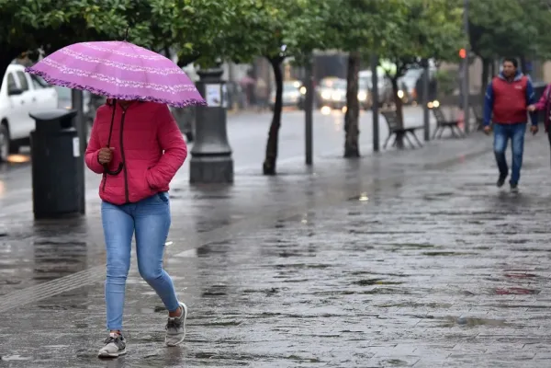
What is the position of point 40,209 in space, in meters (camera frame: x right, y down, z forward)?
(-2.59, 0.28, 15.97)

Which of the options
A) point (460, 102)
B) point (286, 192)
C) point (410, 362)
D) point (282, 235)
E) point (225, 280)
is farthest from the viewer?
point (460, 102)

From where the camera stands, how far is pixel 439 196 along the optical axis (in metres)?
18.2

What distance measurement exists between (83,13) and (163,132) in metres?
5.34

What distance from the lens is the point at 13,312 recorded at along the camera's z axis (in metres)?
9.34

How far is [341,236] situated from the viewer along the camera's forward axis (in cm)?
1366

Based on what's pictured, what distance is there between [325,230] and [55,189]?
335 centimetres

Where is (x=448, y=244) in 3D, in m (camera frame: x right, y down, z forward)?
(1.54, 0.53, 12.87)

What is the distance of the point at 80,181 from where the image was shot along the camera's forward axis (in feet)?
54.1

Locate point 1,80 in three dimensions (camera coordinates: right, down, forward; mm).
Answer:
(-2617, -986, 13828)

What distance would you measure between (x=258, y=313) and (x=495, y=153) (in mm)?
9991

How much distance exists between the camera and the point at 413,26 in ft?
93.1

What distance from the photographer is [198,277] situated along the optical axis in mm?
11000

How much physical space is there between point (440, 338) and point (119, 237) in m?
1.86

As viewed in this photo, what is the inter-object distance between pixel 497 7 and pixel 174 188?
20.4 m

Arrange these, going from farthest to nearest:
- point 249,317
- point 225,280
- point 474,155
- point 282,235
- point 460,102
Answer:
point 460,102
point 474,155
point 282,235
point 225,280
point 249,317

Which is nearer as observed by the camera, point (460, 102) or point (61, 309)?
point (61, 309)

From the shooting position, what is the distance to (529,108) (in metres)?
17.8

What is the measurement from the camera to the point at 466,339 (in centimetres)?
802

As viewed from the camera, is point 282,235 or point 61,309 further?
point 282,235

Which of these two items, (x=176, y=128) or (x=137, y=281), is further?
(x=137, y=281)

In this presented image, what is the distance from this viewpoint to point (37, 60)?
15688 millimetres

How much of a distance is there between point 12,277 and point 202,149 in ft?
33.2
